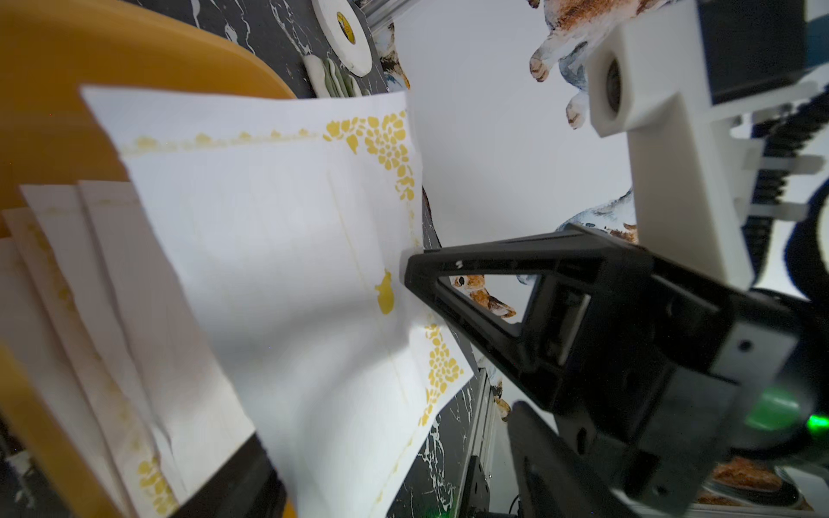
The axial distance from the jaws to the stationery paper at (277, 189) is 1.1 cm.
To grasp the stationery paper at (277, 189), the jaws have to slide left.
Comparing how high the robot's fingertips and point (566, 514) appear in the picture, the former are higher.
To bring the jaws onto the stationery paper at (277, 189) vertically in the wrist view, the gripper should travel 6.8 cm up.
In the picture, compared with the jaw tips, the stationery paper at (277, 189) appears higher.
